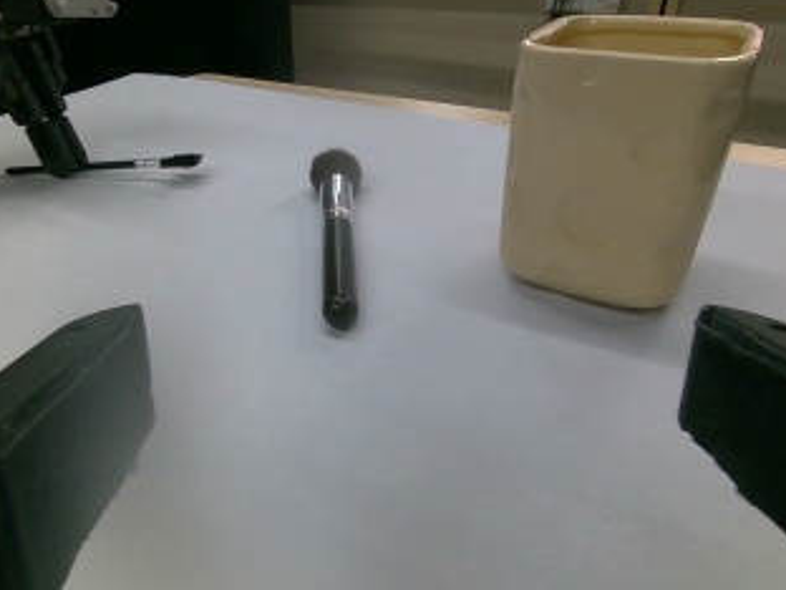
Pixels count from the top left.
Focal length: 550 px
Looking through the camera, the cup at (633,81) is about 19 cm away.
